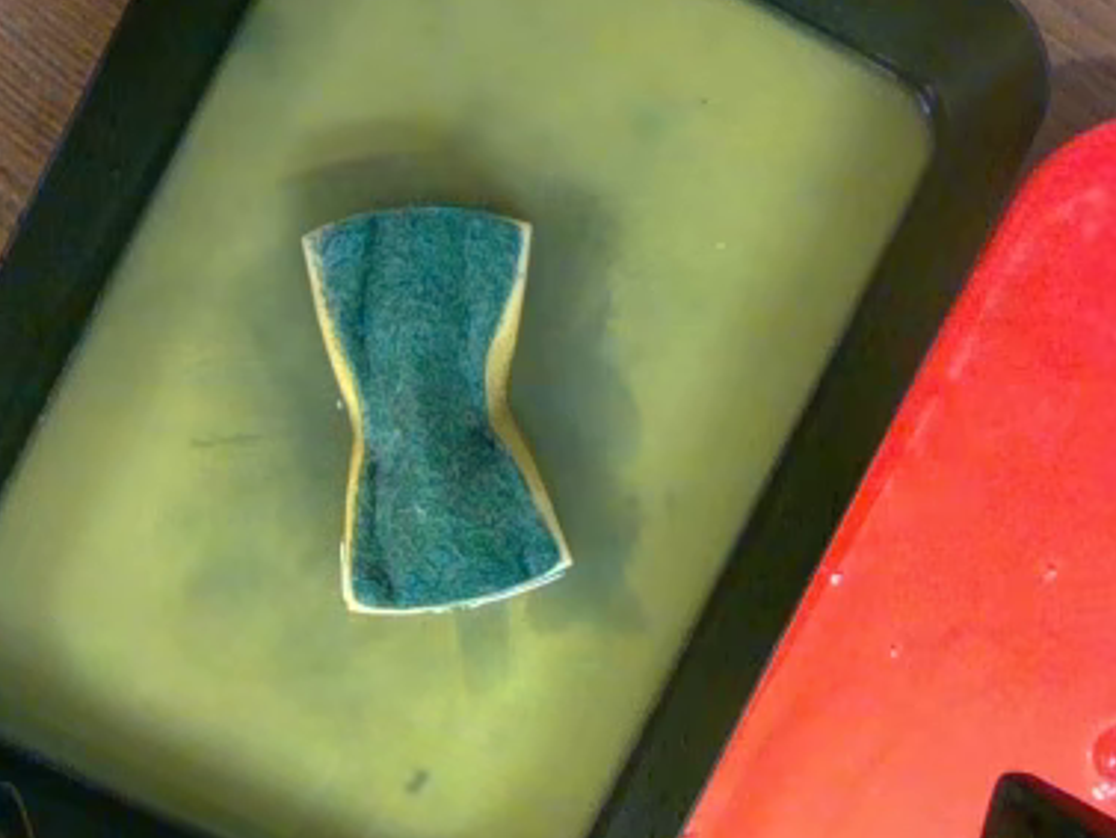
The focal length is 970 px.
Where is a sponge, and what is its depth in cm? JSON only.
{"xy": [415, 270], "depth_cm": 21.6}
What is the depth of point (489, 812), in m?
0.249
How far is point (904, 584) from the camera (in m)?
0.253
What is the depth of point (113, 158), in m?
0.218
